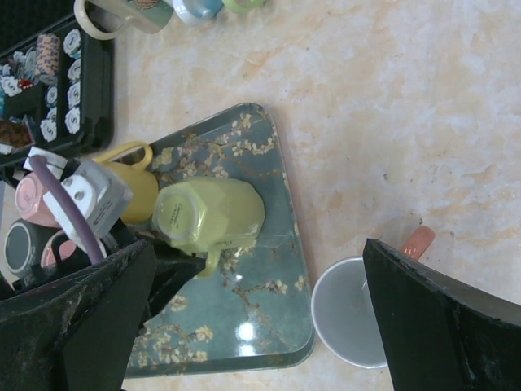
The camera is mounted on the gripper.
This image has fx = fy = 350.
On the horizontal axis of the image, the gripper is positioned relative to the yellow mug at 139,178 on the right.
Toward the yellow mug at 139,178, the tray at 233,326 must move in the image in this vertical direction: up.
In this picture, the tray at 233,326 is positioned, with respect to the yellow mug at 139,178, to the right.
